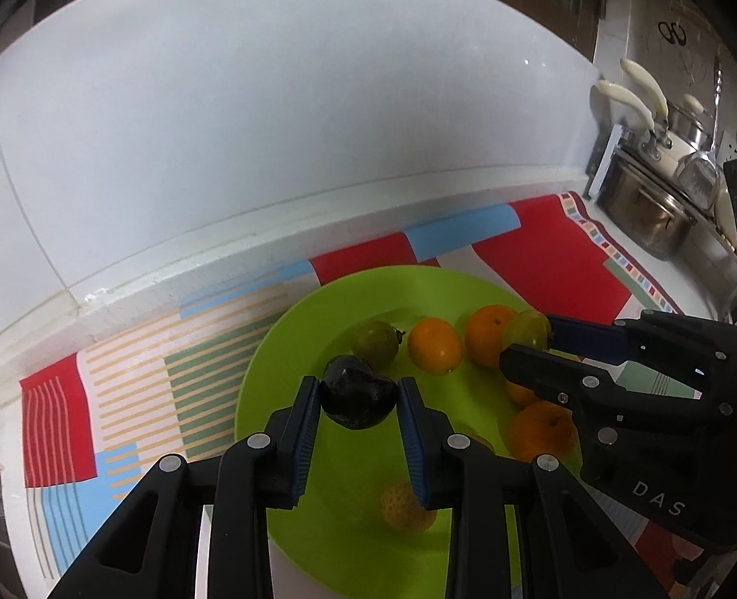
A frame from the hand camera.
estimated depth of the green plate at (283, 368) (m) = 0.16
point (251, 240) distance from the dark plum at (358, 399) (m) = 0.14
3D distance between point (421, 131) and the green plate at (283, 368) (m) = 0.21
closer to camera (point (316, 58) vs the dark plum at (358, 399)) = dark plum at (358, 399)
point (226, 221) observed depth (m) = 0.19
